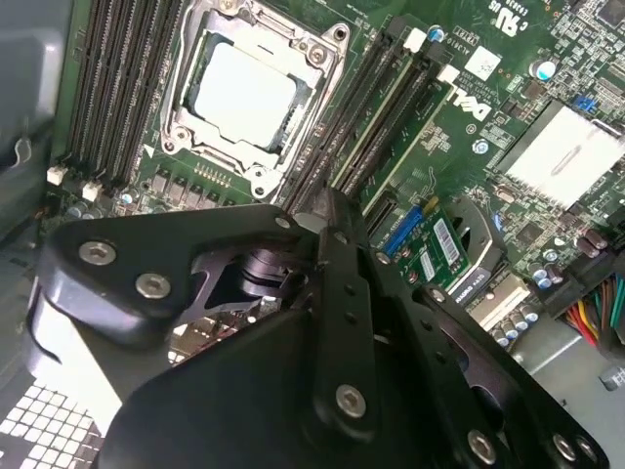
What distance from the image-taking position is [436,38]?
0.566 ft

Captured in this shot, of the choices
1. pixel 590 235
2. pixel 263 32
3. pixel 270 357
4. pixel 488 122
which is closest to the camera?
pixel 270 357

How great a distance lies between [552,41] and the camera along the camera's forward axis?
178 millimetres

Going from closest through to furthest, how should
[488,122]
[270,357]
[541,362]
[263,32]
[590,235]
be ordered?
[270,357] → [263,32] → [488,122] → [590,235] → [541,362]

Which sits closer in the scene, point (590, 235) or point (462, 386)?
point (462, 386)

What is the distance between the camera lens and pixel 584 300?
0.226 metres

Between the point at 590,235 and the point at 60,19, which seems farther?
the point at 590,235

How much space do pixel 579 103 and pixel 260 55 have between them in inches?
6.20

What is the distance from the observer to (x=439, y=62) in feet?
0.566

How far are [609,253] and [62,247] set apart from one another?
264mm

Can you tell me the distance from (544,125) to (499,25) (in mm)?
52

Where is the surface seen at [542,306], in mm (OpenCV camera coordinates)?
(151, 49, 250)

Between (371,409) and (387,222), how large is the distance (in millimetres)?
176

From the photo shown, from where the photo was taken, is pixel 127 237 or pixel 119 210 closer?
pixel 127 237

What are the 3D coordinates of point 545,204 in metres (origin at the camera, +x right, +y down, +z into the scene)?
(0.135, -0.016, 0.221)

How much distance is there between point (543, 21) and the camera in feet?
0.570

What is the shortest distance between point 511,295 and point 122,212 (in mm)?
248

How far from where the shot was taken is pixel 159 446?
53 mm

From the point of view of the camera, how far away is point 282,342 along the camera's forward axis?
80 mm

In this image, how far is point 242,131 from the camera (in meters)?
0.203

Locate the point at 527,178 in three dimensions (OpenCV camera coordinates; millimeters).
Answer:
(113, -28, 201)

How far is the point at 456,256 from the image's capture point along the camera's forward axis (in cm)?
17.2

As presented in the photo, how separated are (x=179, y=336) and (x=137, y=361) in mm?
204
